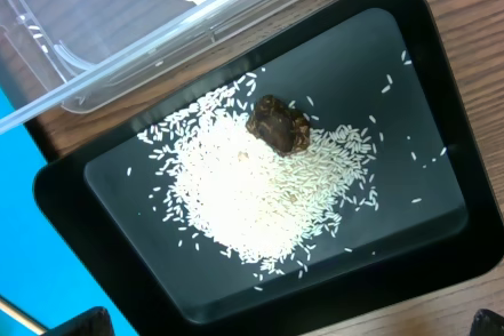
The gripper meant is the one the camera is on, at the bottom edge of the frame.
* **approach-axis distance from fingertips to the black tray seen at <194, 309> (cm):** 17.9
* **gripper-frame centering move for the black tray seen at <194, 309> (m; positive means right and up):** -0.084, -0.155
